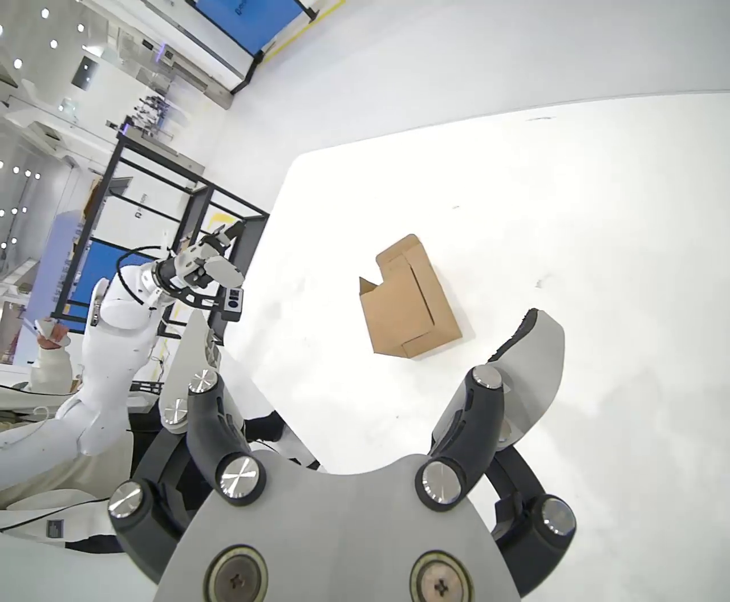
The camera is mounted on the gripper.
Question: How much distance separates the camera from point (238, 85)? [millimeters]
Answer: Approximately 3726 millimeters.

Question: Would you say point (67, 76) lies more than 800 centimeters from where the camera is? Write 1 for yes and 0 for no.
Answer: 0

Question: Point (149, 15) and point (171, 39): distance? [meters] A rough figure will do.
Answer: Somewhere around 0.33 meters.

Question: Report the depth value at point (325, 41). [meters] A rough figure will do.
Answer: It's roughly 2.45 meters from the lens.

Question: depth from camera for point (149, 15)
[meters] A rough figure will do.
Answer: About 2.77 meters from the camera.

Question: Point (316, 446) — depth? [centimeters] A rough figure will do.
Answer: 46 centimeters, roughly.

